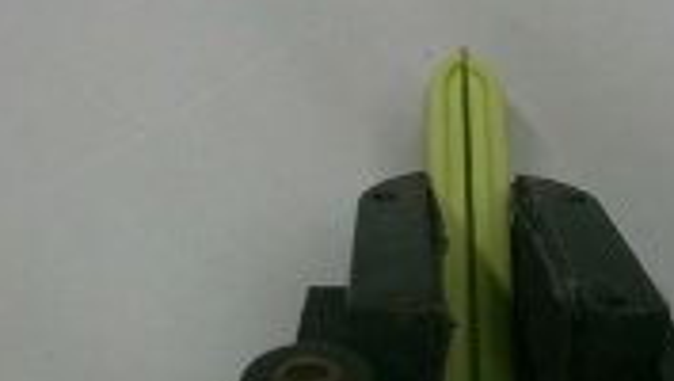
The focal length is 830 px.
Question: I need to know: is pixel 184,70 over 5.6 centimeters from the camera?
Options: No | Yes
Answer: Yes

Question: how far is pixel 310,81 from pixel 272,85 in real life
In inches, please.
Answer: 0.2 inches

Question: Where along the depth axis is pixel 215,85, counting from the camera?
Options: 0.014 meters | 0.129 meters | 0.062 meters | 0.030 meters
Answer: 0.129 meters

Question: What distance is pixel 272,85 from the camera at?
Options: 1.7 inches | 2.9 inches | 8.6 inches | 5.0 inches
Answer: 5.0 inches

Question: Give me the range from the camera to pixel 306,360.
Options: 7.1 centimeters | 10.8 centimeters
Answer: 7.1 centimeters

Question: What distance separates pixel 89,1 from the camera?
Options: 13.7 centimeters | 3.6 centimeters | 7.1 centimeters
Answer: 13.7 centimeters

